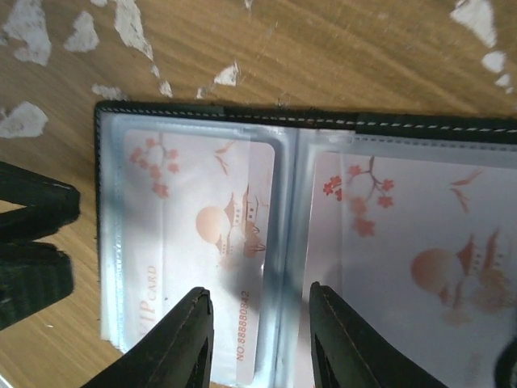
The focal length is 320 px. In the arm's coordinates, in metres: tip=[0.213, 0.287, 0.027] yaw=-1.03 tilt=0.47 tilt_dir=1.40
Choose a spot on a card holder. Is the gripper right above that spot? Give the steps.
Card holder: pixel (250, 205)
Spot straight below the gripper: (271, 290)
Error right in the picture ≈ -0.006 m
Error up in the picture ≈ 0.028 m
Picture right, in the arm's axes = (cos(yaw), sin(yaw)) = (cos(-1.03), sin(-1.03)) = (0.515, -0.857)
Picture up, in the arm's axes = (-sin(yaw), cos(yaw)) = (0.857, 0.515)
Move = error right · picture right + error up · picture up = -0.006 · (0.515, -0.857) + 0.028 · (0.857, 0.515) = (0.021, 0.020) m
Target = tip + move = (0.213, 0.287) + (0.021, 0.020) = (0.234, 0.307) m
Length of the move = √(0.021² + 0.020²) = 0.029 m
Lined up (within 0.02 m)? 0.029 ≥ 0.02, so no
